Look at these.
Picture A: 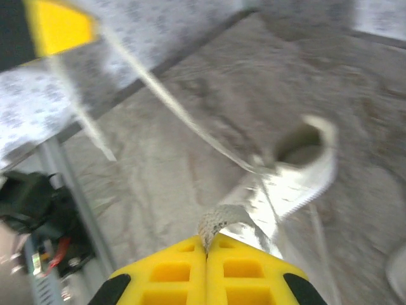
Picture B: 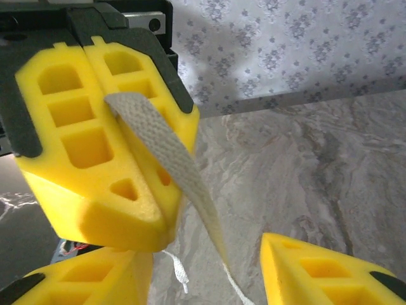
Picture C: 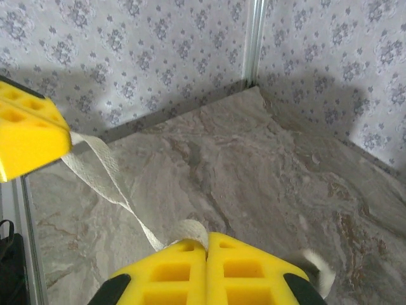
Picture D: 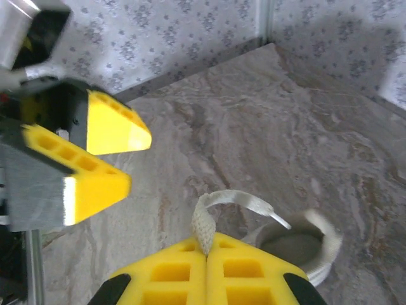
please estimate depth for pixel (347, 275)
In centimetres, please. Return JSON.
{"estimate_cm": 33.0}
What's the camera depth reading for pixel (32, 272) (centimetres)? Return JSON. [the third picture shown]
{"estimate_cm": 42.6}
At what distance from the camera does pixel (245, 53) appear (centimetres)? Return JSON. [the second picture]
{"estimate_cm": 56.8}
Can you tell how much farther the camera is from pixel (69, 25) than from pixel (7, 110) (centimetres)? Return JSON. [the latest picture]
{"estimate_cm": 36.8}
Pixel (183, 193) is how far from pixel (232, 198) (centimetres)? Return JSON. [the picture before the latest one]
{"estimate_cm": 10.8}
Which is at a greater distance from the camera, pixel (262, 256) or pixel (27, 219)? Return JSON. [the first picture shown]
{"estimate": "pixel (27, 219)"}
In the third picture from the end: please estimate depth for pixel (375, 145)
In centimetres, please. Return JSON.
{"estimate_cm": 46.5}
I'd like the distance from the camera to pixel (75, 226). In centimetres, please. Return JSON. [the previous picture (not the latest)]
{"estimate_cm": 48.7}
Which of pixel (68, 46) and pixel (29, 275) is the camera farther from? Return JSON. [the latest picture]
{"estimate": "pixel (68, 46)"}
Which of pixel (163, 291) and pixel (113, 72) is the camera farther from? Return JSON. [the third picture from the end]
{"estimate": "pixel (163, 291)"}
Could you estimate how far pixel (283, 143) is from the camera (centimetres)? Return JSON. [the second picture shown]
{"estimate_cm": 51.2}
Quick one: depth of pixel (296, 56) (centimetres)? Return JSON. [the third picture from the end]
{"estimate_cm": 57.5}
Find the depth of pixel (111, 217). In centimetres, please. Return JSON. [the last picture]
{"estimate_cm": 42.9}
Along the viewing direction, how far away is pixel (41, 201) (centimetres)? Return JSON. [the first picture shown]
{"estimate_cm": 39.6}
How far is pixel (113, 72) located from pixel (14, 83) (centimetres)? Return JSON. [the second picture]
{"estimate_cm": 2.7}
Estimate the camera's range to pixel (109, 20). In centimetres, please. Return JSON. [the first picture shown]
{"estimate_cm": 62.0}
